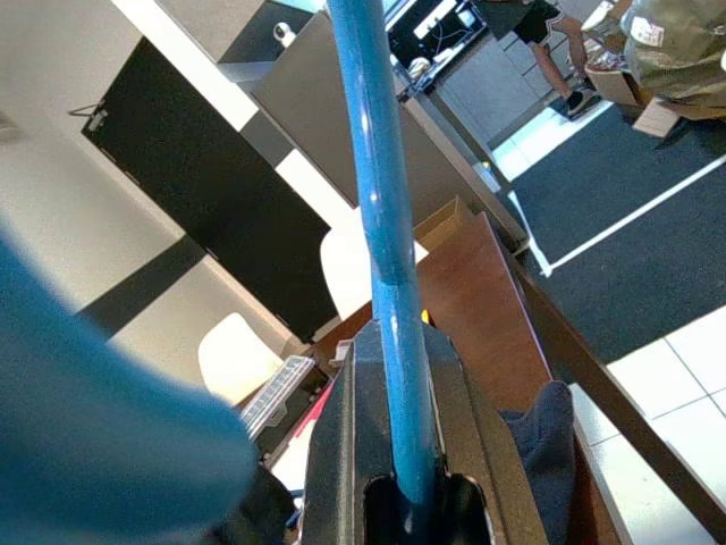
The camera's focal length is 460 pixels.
| camera depth of pixel 390,493 | 6.6 centimetres |
| depth reading for pixel 419,321 | 6.4 centimetres |
| range to pixel 81,486 | 8.7 centimetres |
| camera-to-pixel 51,521 distance | 8.6 centimetres |
| pixel 621,403 distance to camera | 67.7 centimetres |
| pixel 376,392 distance from lens | 7.6 centimetres |
